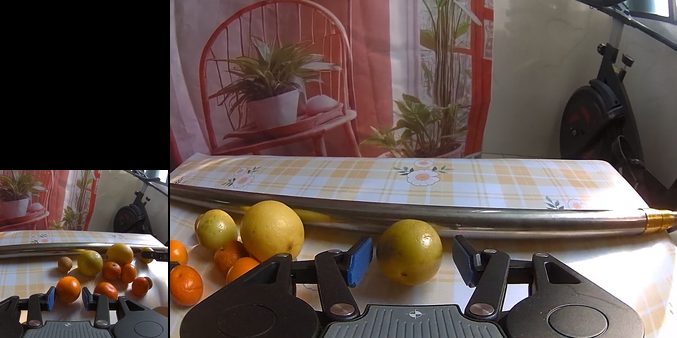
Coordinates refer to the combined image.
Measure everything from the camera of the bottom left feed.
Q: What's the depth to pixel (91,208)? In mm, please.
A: roughly 923 mm
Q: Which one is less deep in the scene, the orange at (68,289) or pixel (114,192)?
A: the orange at (68,289)
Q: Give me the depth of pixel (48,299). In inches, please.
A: roughly 3.8 in
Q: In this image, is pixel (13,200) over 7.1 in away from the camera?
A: yes
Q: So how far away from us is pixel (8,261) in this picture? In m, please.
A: roughly 0.191 m
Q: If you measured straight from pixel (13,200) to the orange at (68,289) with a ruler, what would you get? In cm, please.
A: roughly 45.9 cm
